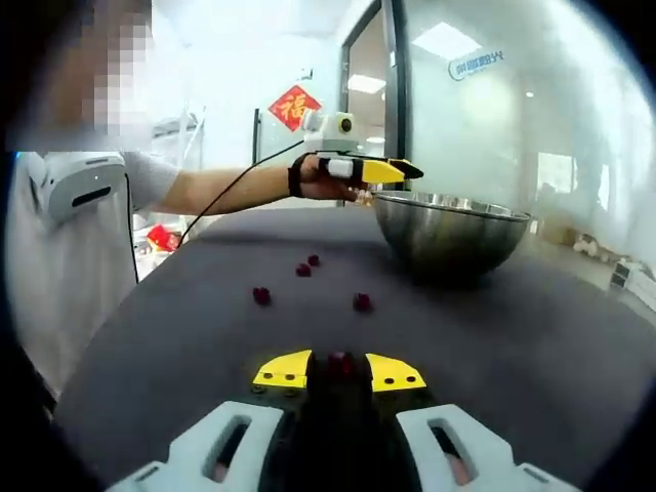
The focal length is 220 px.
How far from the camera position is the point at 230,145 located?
158.7 centimetres

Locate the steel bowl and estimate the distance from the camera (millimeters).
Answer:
(451, 234), 165 millimeters

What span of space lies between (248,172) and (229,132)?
1729 mm

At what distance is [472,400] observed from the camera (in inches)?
3.17

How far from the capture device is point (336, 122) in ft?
0.909

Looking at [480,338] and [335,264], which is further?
[335,264]

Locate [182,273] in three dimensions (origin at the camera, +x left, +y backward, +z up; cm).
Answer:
(19.1, -21.5, -2.6)

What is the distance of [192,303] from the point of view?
159 millimetres

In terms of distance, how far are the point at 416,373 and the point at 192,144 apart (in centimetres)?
223.2

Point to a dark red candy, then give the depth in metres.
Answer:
(338, 361), 0.111 metres

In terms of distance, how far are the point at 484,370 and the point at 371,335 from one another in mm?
83

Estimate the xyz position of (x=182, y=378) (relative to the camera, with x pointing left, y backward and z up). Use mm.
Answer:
(90, -85, -74)

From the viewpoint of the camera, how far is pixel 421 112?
68.8 centimetres

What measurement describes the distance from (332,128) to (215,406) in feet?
1.088

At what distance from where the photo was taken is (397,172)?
0.229 m

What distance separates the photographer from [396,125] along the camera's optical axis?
0.802 m

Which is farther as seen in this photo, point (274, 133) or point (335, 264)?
point (274, 133)

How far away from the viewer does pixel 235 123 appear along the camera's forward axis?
60.05 inches
